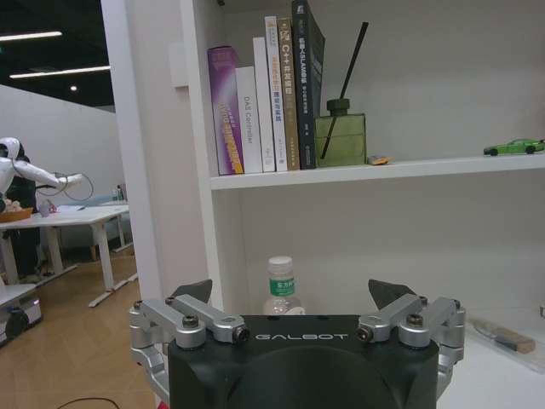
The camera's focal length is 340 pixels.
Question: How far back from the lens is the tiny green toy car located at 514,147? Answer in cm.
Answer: About 53.2 centimeters from the camera.

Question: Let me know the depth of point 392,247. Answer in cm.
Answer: Around 74.3 centimeters.

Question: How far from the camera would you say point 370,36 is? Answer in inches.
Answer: Estimated at 26.7 inches.

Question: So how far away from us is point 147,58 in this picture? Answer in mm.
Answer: The depth is 723 millimeters.

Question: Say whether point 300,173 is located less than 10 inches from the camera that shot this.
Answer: No

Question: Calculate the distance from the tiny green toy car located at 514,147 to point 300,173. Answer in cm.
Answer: Somewhere around 35.3 centimeters.

